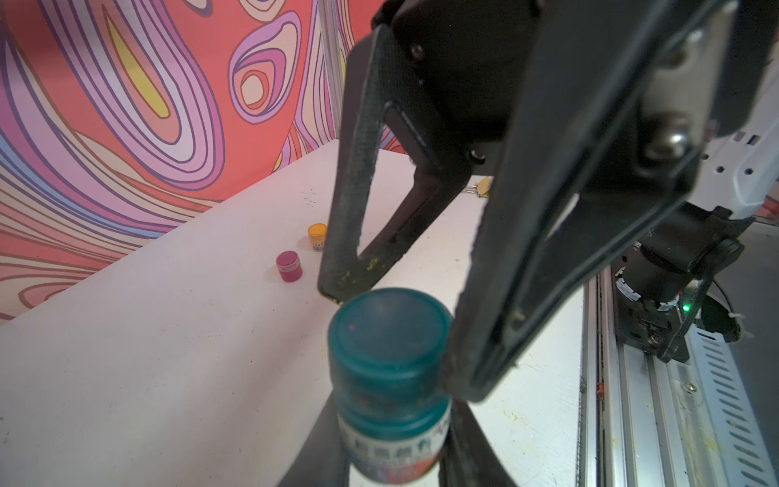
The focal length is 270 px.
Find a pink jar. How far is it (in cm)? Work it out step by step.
Position in the image: (288, 266)
Endpoints: (284, 251), (293, 281)
Span in pixels = sqrt((293 - 284)^2 + (281 - 251)^2) = 31 px
Physical span: about 4.6 cm
Distance = focal length * physical span / span in pixels = 270 * 4.6 / 31 = 40.1 cm
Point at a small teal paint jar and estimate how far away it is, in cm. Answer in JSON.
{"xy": [392, 443], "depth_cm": 6.0}
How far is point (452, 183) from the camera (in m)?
0.120
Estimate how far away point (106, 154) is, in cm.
43.9
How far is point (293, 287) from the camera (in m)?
0.417
